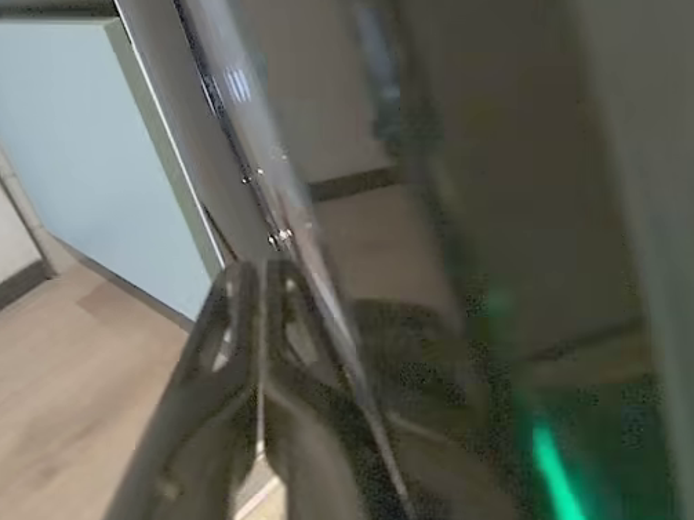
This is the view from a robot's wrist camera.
What depth does the camera see pixel (x=170, y=320) at?
Answer:
39.6 inches
Depth order question: does pixel (x=149, y=260) come after pixel (x=162, y=319) going away from the camera?
Answer:
no
Please tell me the depth of pixel (x=39, y=502) as seen from the camera.
Answer:
30.3 inches
how about pixel (x=173, y=226), is it farther than 11 inches from the camera
Answer:
yes
how far away is pixel (x=109, y=308) from the camera in this shot
Answer:
42.3 inches
I'm checking: pixel (x=15, y=40) further than 50 inches from the camera?
Answer:
no
Estimate the real-world distance between pixel (x=173, y=226) and pixel (x=162, y=319).
Answer:
15.6 inches
